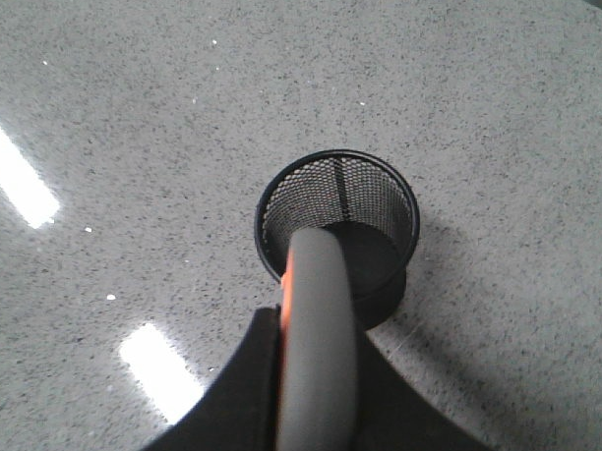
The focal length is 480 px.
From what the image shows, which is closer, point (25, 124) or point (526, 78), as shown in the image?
point (526, 78)

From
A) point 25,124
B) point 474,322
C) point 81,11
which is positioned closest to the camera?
point 474,322

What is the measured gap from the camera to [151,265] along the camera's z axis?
0.37 m

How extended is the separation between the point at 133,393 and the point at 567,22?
0.45 m

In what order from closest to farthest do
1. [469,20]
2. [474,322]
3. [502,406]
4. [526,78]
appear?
[502,406] < [474,322] < [526,78] < [469,20]

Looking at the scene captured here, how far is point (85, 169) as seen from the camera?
41.7 cm

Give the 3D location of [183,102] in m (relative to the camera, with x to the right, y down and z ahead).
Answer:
(-0.105, -0.110, 0.431)

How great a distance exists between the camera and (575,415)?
288 millimetres

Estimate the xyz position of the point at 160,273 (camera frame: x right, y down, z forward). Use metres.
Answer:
(-0.106, 0.036, 0.367)

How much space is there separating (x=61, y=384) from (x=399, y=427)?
1.116ft

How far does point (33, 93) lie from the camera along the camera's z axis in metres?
0.46

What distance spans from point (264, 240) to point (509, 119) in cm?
23.2

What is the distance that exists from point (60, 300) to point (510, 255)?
1.081 feet

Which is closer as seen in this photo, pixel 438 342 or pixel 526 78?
pixel 438 342

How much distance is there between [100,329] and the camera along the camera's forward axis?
1.168ft

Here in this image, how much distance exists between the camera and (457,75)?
39.9 cm

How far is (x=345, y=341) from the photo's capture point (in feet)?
0.24

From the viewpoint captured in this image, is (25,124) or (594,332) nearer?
(594,332)

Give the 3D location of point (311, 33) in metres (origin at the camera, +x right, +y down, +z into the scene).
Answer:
(0.010, -0.177, 0.443)

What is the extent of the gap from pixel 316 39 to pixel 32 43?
293 millimetres

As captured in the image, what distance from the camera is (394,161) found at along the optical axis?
0.38 metres

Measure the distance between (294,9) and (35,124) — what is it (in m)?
0.26

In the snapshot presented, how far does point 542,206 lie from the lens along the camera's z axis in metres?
0.34
